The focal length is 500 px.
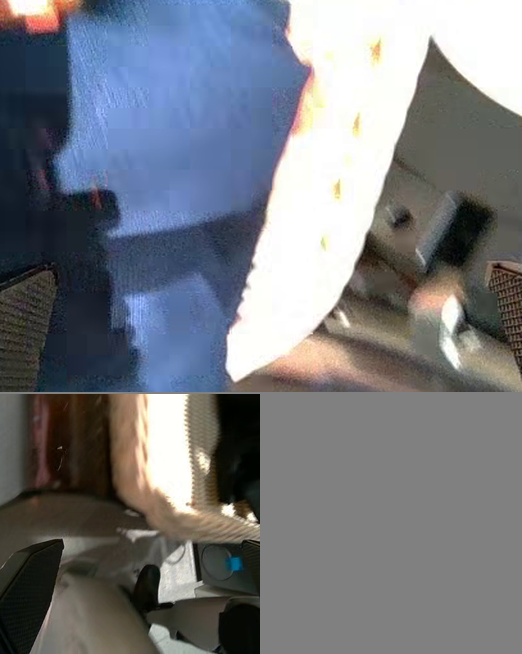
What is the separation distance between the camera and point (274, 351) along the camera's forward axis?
0.201 metres

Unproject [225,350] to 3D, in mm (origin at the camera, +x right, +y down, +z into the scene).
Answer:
(-14, 61, 195)

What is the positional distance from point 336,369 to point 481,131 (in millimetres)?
101

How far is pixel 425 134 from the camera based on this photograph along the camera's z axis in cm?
19.1

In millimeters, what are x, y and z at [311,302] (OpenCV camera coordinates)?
(20, 44, 206)

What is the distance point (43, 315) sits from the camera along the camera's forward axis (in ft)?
0.319

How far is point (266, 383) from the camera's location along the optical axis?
194 mm

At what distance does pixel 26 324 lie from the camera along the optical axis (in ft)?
0.293

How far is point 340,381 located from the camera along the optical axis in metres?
0.188

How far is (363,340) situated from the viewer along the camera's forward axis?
0.197 metres

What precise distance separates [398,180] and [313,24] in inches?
2.56

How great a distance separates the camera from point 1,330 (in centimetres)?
8.0

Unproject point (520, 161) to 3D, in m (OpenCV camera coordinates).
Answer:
(0.085, -0.011, 0.170)

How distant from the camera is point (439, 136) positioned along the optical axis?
188mm
